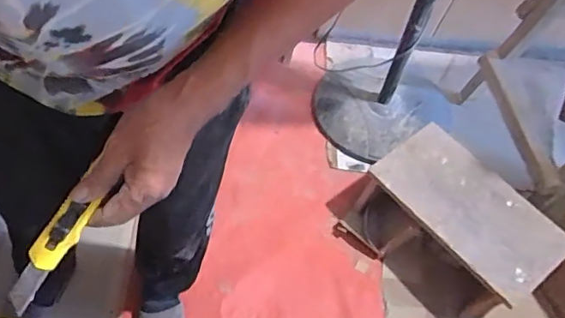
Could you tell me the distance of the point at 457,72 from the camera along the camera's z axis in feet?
5.635

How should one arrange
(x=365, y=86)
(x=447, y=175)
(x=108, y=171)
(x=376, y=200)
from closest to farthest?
(x=108, y=171) → (x=447, y=175) → (x=376, y=200) → (x=365, y=86)

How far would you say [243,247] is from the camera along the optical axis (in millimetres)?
1341

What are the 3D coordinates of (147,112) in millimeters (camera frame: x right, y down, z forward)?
(-112, -38, 405)

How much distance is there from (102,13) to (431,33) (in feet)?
4.687

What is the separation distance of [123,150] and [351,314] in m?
0.986

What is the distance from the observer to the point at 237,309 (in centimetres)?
122.6

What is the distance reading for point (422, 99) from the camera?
1.743 m

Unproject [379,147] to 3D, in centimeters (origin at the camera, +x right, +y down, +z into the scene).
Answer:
(25.8, -3.0, 151.2)

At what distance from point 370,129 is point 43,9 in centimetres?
130.9

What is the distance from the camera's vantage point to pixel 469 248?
1.209 meters

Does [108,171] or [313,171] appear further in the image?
[313,171]

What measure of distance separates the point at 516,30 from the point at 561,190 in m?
0.417

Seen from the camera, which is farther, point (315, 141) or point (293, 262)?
point (315, 141)

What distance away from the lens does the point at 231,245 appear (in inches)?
52.69

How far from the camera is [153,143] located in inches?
15.86

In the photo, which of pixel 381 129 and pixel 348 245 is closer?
pixel 348 245

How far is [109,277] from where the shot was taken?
4.009 ft

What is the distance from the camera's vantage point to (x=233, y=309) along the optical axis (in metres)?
1.225

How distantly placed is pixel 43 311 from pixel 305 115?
3.076ft

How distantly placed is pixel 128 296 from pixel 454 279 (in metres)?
0.785

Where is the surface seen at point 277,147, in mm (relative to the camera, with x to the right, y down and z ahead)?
(-25, -32, 1514)

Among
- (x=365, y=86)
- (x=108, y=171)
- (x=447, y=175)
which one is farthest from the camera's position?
(x=365, y=86)
